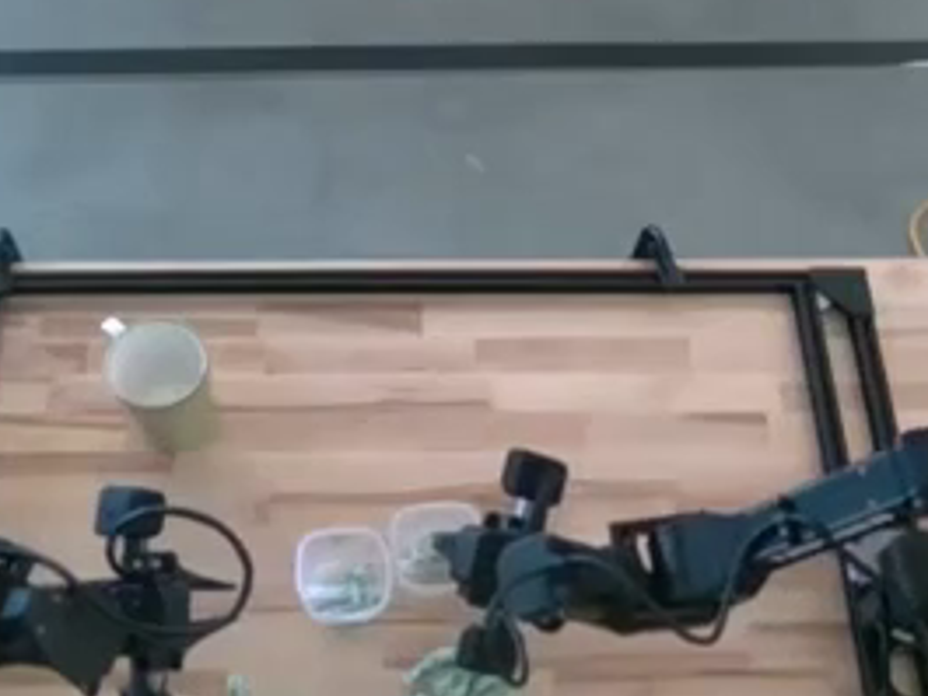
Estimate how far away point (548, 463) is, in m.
0.926
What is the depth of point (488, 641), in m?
0.912
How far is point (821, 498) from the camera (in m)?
0.739
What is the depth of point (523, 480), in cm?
91.6
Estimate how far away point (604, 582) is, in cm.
80.5
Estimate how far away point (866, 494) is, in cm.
71.4
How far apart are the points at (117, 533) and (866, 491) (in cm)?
54.1
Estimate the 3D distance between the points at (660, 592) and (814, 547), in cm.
11.7
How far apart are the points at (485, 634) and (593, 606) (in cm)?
13.1
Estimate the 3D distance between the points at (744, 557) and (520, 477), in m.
0.202
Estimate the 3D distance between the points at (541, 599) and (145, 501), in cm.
30.7
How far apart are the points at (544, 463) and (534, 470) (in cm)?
1.2
